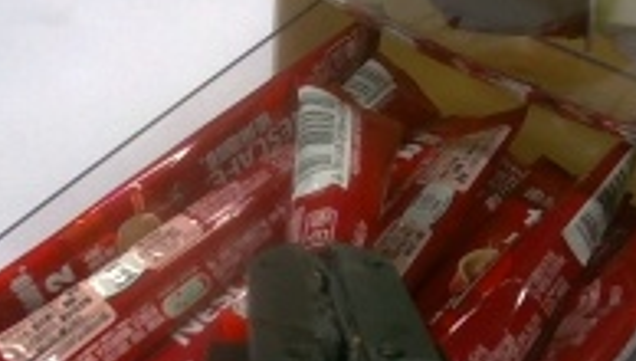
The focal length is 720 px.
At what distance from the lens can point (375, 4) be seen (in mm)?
165

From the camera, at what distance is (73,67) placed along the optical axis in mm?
333

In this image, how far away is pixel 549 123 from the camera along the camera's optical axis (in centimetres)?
19.2

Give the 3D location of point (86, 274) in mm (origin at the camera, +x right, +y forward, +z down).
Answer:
(-55, 165, 22)

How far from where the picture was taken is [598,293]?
154 mm

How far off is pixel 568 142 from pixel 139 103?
0.633 feet

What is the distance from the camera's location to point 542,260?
6.21 inches

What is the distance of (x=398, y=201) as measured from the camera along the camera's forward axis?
18.4 centimetres

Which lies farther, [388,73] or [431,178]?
[388,73]

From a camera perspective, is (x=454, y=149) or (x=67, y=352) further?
(x=454, y=149)

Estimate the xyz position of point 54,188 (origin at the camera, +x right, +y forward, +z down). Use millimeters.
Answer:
(-102, 269, 3)

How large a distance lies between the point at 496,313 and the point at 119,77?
233 millimetres

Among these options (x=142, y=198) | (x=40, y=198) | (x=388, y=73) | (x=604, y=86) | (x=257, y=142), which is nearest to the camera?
(x=604, y=86)

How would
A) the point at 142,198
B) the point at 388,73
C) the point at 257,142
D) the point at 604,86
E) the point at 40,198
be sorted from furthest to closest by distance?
the point at 40,198, the point at 388,73, the point at 257,142, the point at 142,198, the point at 604,86

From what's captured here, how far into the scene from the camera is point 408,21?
160mm

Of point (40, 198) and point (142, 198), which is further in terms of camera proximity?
point (40, 198)

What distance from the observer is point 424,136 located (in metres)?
0.208

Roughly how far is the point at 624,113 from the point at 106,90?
0.235 meters

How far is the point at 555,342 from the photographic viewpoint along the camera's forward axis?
0.147m

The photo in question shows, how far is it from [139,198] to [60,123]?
0.479 ft

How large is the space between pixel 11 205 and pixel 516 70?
0.630 feet

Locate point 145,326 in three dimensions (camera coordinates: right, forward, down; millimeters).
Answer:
(-40, 161, 34)

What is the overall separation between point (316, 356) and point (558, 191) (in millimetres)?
112
